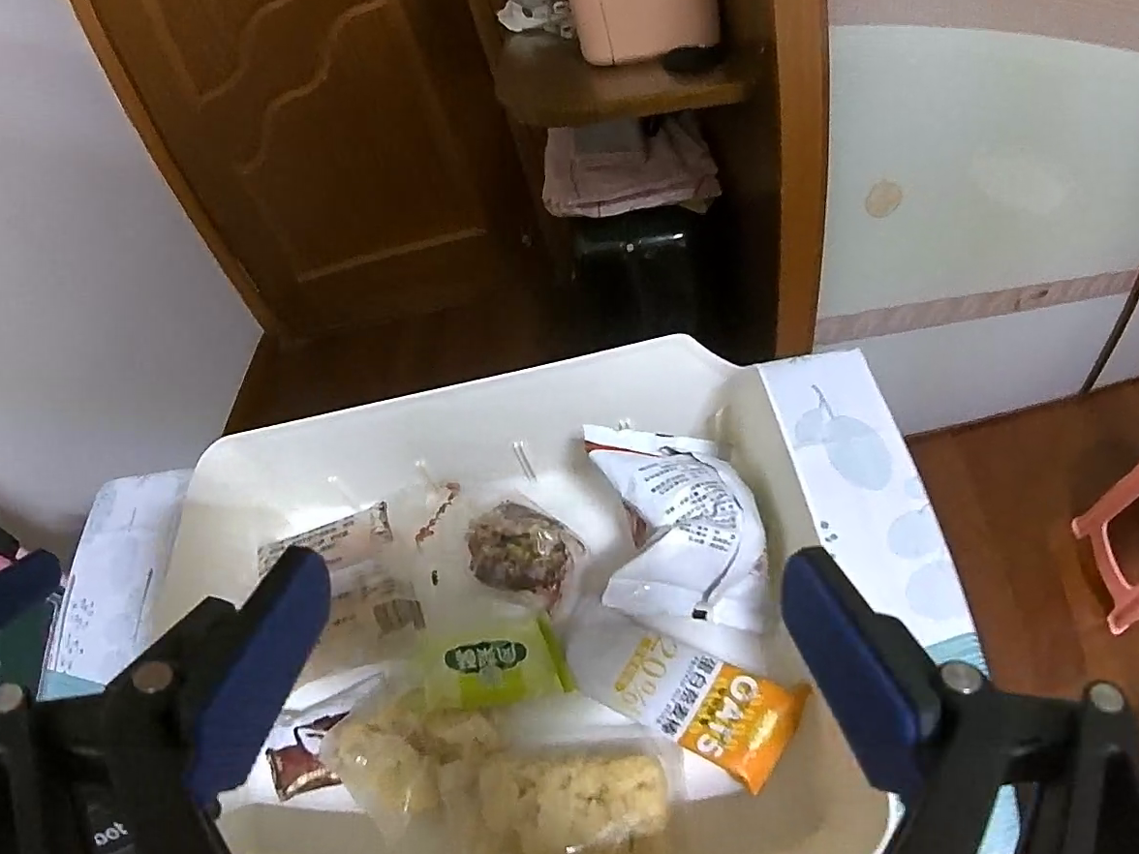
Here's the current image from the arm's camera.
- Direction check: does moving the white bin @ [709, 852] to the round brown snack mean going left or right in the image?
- left
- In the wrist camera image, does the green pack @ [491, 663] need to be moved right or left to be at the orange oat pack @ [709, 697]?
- right
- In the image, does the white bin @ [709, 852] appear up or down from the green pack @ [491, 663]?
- down
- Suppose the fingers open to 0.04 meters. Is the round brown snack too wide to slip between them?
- yes
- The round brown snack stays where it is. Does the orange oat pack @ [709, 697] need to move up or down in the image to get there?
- up
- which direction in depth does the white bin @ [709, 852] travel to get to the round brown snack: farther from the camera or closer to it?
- farther
